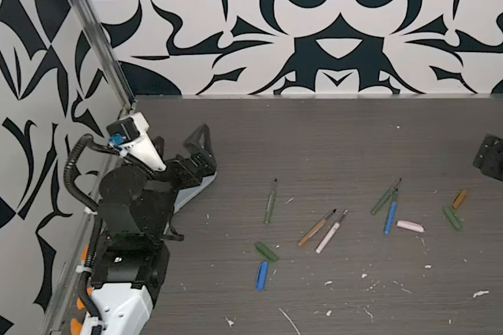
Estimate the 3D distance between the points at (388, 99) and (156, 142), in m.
0.73
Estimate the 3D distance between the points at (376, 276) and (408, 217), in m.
0.16
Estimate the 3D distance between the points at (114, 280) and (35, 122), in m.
0.53
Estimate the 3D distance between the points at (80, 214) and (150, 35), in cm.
47.4
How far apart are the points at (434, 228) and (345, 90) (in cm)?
48.5
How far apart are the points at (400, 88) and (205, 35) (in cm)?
56.6
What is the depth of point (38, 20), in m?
0.91
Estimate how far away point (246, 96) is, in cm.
128.6
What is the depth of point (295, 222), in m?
0.99
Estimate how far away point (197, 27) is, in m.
1.12
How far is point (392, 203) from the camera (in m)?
1.02
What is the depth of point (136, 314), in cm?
52.3
